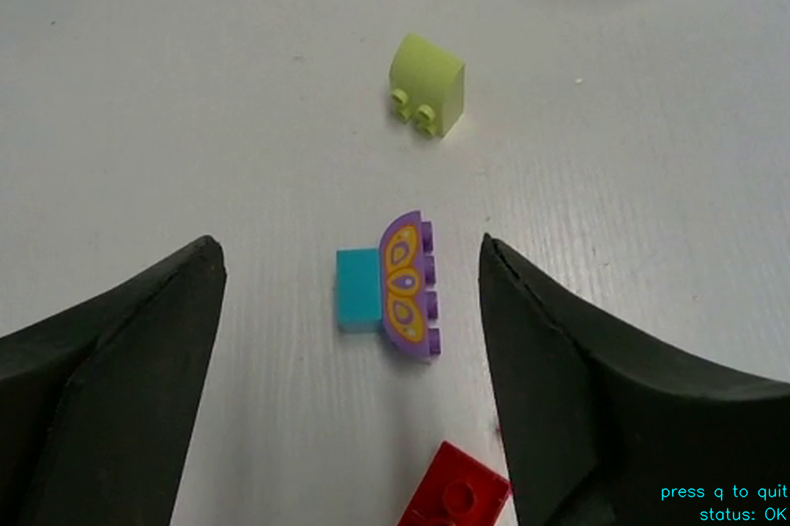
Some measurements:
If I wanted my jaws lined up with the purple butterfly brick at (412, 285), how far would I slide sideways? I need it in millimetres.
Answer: 21 right
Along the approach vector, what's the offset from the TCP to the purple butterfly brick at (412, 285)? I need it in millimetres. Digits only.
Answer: 55
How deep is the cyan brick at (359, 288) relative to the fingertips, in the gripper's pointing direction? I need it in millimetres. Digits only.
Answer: 54
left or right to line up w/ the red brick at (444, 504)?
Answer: right
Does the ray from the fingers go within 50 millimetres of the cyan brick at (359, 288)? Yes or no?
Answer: no
